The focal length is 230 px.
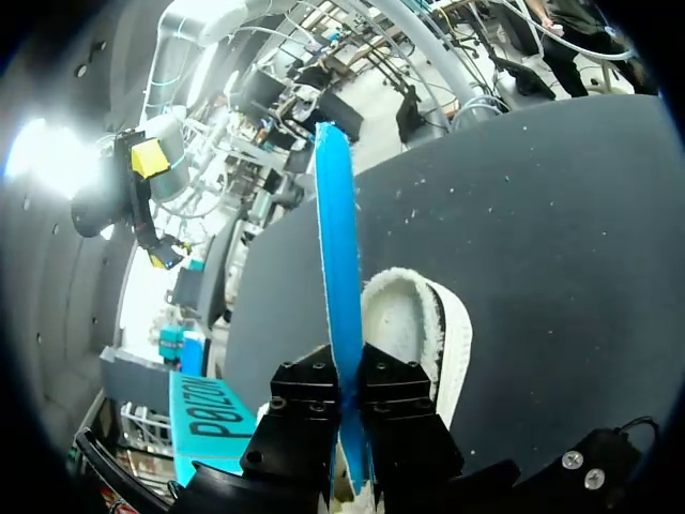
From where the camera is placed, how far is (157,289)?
11.273 feet

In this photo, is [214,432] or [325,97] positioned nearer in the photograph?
[214,432]

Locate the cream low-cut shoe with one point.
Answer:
(412, 321)

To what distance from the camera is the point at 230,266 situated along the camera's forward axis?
1.092m

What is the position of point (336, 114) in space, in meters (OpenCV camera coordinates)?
(-0.117, -1.401, 1.793)

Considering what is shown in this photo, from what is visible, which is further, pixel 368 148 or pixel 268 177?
pixel 268 177

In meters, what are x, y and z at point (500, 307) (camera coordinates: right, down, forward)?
(0.101, 0.030, 0.124)

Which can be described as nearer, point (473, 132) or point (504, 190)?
point (504, 190)

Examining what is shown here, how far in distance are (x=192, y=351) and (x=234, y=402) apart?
1025 millimetres

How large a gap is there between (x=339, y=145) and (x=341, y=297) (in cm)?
5.3

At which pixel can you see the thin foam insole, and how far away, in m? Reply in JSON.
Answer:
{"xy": [337, 245], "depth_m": 0.076}

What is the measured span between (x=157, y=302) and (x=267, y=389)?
500.5 cm

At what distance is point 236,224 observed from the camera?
1.127 m

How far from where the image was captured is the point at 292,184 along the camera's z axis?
221.0 centimetres

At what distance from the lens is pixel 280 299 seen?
35.7cm

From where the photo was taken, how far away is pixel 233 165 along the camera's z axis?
3.316 meters

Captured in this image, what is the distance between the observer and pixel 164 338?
1.266m

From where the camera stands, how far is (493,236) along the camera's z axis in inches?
5.61

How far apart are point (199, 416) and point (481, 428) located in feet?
1.216
